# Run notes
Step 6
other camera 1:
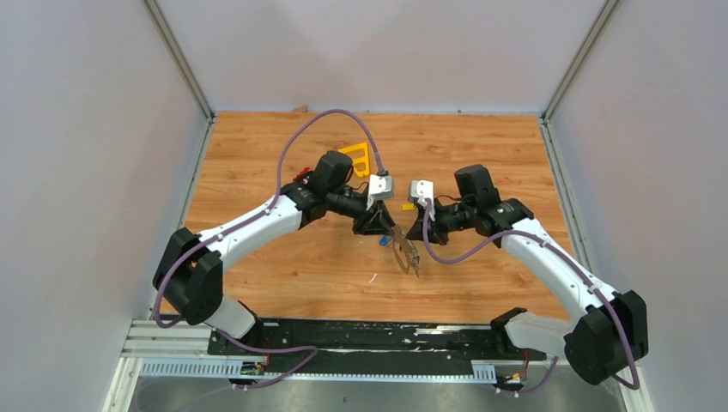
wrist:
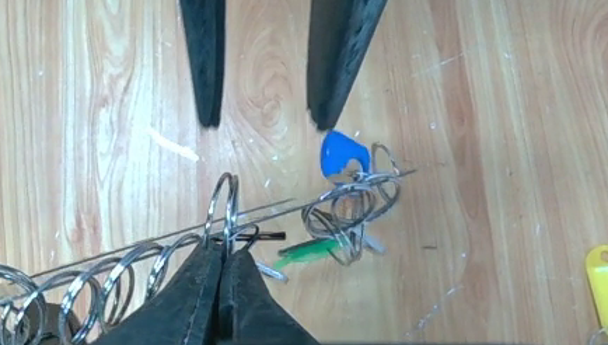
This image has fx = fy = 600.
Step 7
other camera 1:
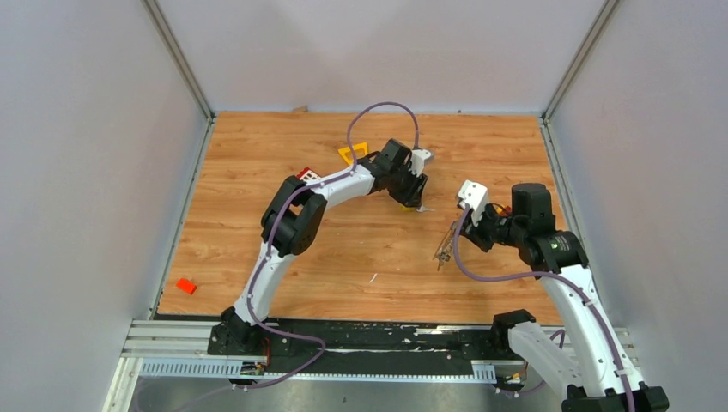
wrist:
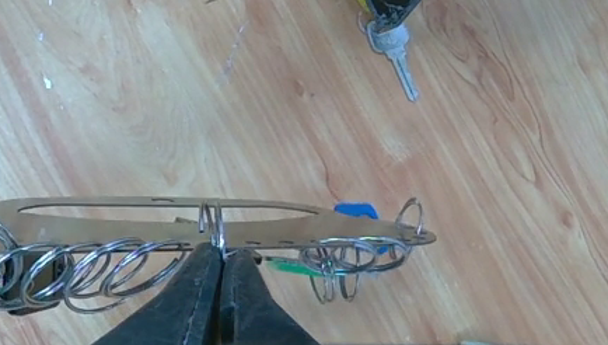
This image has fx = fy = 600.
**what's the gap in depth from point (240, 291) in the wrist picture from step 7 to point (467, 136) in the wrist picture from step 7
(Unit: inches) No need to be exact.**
About 10 inches.

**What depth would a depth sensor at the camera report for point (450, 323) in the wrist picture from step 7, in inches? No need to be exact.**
Roughly 14 inches from the viewpoint.

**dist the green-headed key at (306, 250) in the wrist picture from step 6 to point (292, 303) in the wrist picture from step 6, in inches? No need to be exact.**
About 1 inch, straight-line.

